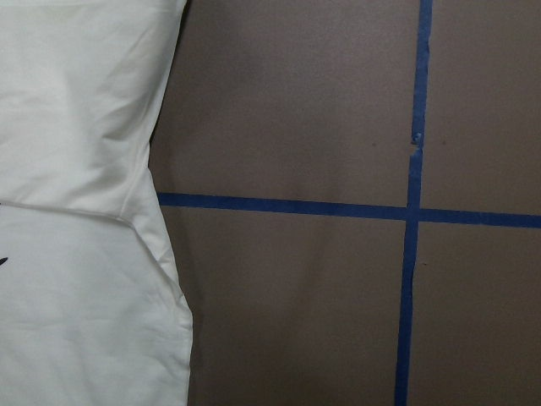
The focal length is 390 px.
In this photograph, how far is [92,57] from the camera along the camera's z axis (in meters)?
0.30

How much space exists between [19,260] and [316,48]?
0.28 m

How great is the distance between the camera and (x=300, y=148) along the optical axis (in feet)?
0.99

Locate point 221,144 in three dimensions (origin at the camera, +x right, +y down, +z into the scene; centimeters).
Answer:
(-3.9, -4.4, 30.2)

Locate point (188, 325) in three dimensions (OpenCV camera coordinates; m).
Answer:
(-0.063, 0.093, 0.296)

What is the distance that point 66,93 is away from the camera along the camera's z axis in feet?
0.98

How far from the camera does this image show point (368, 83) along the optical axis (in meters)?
0.30

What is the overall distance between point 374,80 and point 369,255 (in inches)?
5.35

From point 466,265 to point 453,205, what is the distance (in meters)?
0.05

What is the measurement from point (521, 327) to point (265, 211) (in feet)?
0.72

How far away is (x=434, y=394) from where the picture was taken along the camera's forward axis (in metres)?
0.30

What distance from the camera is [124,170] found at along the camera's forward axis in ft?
0.97

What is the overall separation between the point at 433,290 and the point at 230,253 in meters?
0.16

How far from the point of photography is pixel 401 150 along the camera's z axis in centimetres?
30.4

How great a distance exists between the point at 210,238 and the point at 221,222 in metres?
0.01

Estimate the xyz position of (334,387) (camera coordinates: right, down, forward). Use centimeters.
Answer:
(4.8, 14.3, 30.1)

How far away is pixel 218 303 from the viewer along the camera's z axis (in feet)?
0.99

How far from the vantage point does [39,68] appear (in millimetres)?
300
